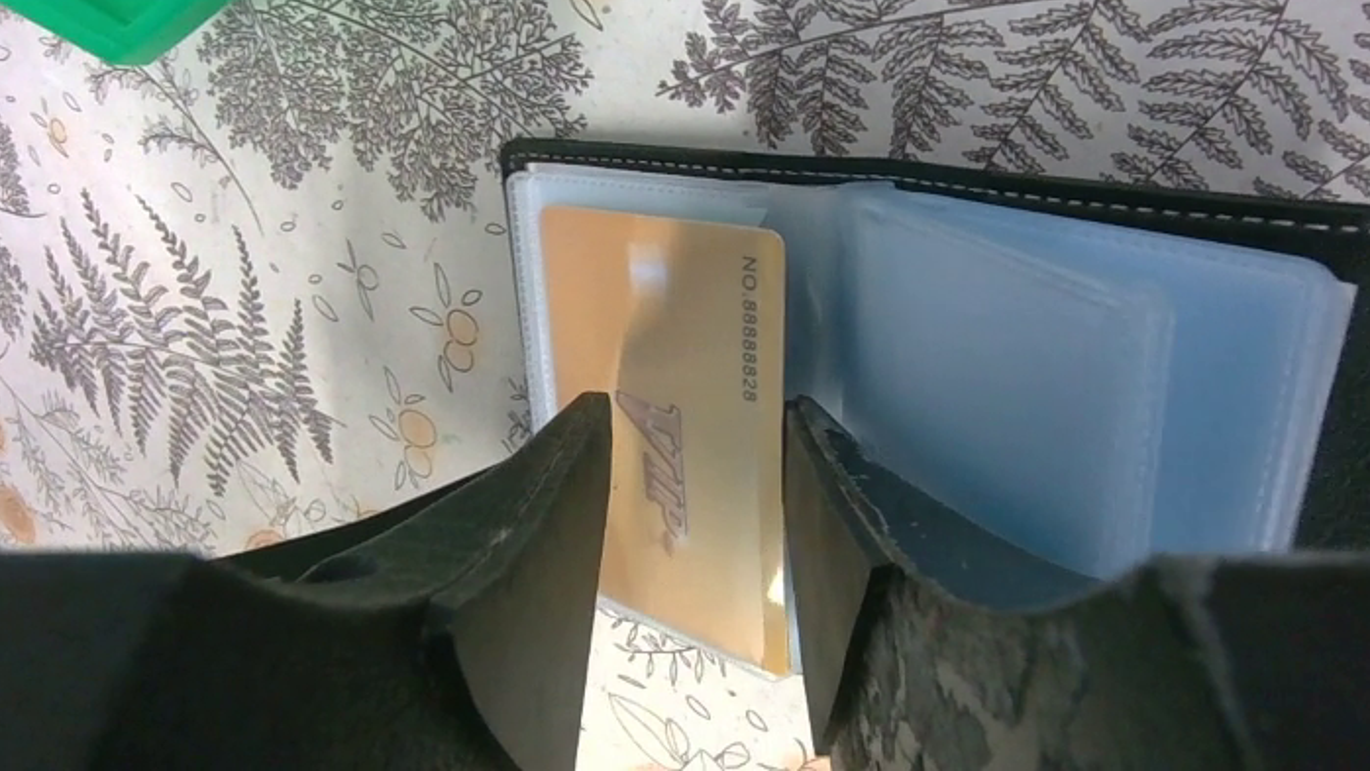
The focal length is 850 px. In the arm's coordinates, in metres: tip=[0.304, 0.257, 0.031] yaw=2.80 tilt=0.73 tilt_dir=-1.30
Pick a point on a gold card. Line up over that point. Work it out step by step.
Gold card: at (664, 285)
Going straight down, the gripper lands at: (694, 413)
Gap right in the picture ~ -0.005 m
Gap up in the picture ~ 0.024 m
Picture right, in the arm's axes = (cos(yaw), sin(yaw)) = (cos(2.80), sin(2.80)) = (-0.942, 0.335)
Picture up, in the arm's axes = (-sin(yaw), cos(yaw)) = (-0.335, -0.942)
Move = gap right * picture right + gap up * picture up = -0.005 * (-0.942, 0.335) + 0.024 * (-0.335, -0.942) = (-0.003, -0.024) m
New position = tip + move = (0.304, 0.257) + (-0.003, -0.024) = (0.301, 0.233) m
Distance to move = sqrt((-0.003)**2 + (-0.024)**2) = 0.024 m
Lined up to begin with (within 0.02 m)? 0.024 >= 0.02, so no
